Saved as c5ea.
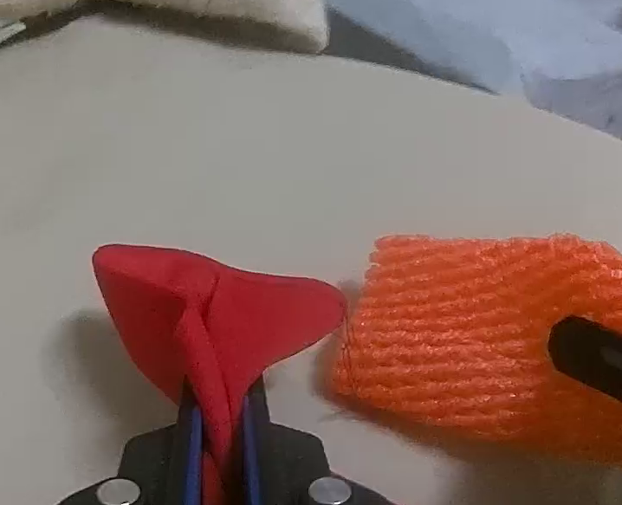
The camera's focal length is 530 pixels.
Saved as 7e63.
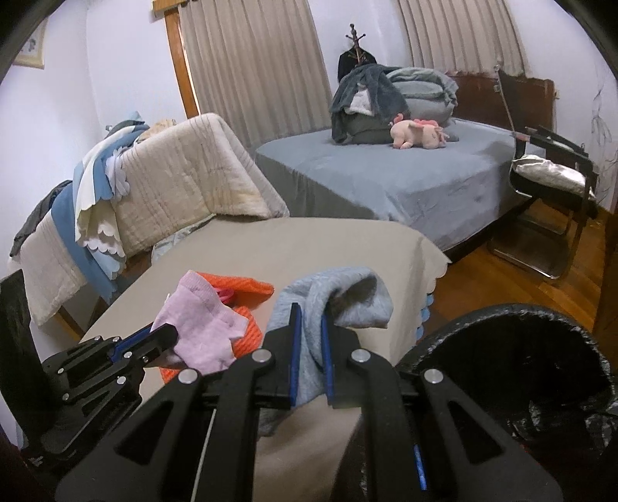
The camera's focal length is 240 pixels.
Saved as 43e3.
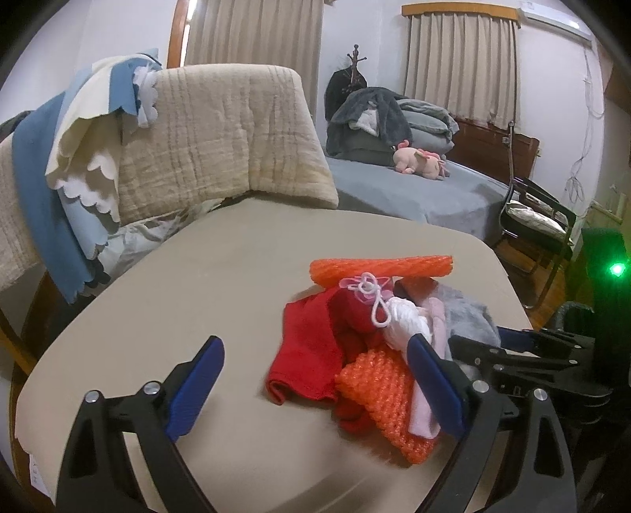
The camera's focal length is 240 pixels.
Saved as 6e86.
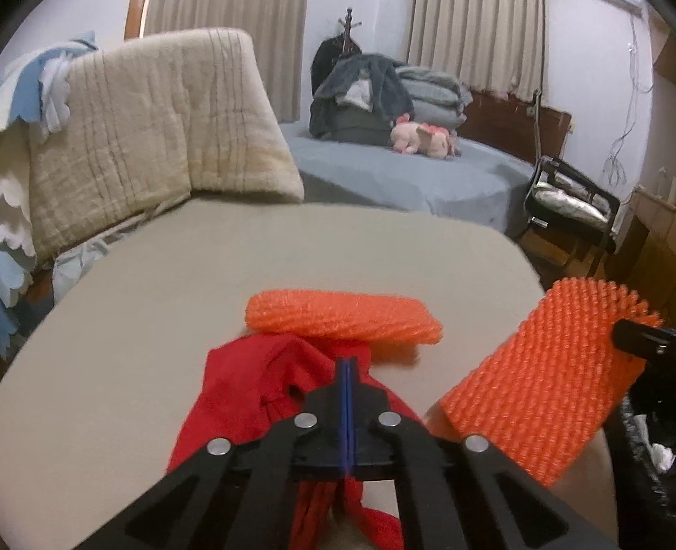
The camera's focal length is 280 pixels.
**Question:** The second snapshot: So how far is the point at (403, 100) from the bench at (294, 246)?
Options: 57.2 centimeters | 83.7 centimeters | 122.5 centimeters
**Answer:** 122.5 centimeters

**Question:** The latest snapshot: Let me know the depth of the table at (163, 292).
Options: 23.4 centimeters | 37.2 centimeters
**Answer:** 23.4 centimeters

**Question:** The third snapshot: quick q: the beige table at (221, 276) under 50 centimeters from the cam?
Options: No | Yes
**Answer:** Yes

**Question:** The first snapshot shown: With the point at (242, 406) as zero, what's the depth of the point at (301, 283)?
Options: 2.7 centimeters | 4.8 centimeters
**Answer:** 4.8 centimeters

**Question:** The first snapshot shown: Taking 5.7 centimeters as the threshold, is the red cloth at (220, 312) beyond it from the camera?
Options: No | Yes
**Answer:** Yes

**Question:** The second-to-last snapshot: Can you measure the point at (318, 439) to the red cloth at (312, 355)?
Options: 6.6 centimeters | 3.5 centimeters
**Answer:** 6.6 centimeters

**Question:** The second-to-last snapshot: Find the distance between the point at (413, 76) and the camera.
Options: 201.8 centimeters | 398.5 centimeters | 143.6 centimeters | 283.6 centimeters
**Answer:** 201.8 centimeters

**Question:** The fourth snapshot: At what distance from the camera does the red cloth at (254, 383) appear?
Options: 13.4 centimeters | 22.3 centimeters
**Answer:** 13.4 centimeters

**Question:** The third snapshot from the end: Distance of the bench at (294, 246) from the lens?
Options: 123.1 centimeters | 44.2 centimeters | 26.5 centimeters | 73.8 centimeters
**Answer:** 44.2 centimeters

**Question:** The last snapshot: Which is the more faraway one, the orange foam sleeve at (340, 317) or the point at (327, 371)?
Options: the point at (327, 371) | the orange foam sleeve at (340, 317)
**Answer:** the orange foam sleeve at (340, 317)

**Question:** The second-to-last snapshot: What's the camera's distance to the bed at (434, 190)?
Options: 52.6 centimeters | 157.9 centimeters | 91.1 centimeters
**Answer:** 91.1 centimeters

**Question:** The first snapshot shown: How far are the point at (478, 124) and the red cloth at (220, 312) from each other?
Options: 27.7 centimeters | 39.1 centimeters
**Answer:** 27.7 centimeters

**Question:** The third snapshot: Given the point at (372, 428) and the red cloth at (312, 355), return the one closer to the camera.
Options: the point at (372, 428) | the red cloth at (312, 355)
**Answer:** the point at (372, 428)

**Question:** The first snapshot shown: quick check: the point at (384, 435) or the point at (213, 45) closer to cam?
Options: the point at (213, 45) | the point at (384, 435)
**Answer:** the point at (384, 435)

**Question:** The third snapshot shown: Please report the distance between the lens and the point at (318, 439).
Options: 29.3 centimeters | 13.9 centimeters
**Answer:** 13.9 centimeters

